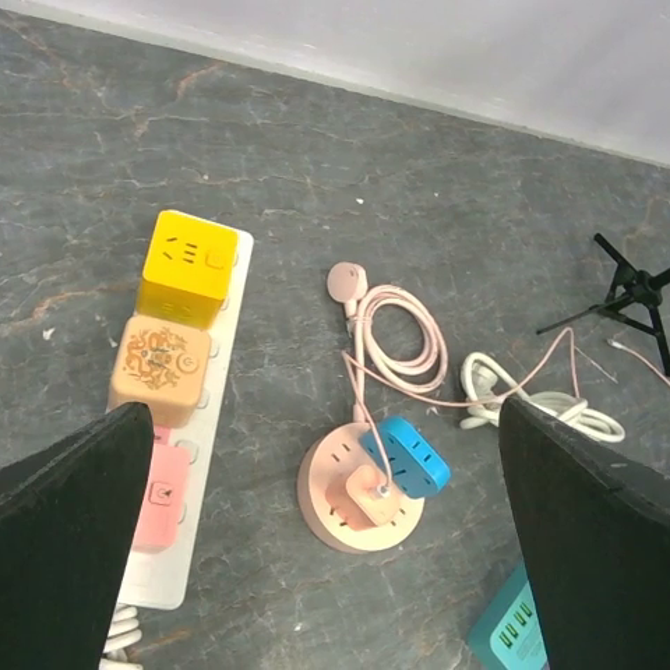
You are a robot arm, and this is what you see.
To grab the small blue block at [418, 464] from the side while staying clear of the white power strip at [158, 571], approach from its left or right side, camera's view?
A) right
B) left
A
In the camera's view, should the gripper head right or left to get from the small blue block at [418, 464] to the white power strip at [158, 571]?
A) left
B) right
A
